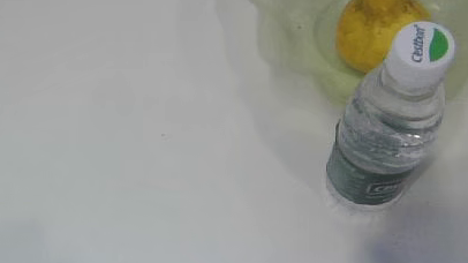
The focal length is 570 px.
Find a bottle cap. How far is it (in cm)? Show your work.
Location: (419, 58)
Edges: (393, 42), (446, 68)
Span in pixels = √((446 - 393)² + (68 - 42)²) = 59 px
Actual span ≈ 3.0 cm
Distance = focal length · actual span / span in pixels = 570 · 3.0 / 59 = 29.0 cm
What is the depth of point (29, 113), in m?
0.52
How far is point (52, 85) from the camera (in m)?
0.53
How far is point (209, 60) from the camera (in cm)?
52.2
